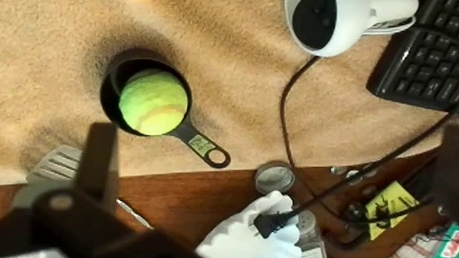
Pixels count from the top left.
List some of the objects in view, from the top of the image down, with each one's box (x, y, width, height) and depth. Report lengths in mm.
1. black measuring cup: [100, 49, 131, 120]; 562 mm
2. green tennis ball: [119, 70, 69, 65]; 538 mm
3. yellow packet: [366, 182, 52, 58]; 686 mm

